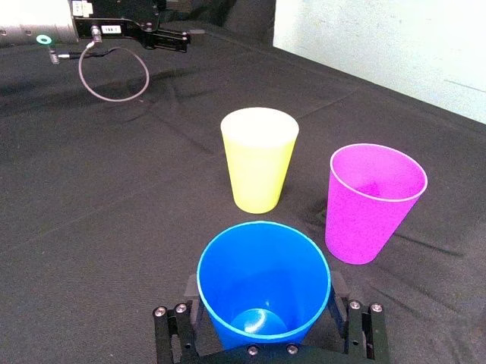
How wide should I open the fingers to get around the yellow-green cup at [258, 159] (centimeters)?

5.6 centimeters

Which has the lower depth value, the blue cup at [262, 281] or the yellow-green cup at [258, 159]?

The blue cup

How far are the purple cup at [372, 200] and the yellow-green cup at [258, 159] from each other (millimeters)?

88 millimeters

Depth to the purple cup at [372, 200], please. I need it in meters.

0.185 meters

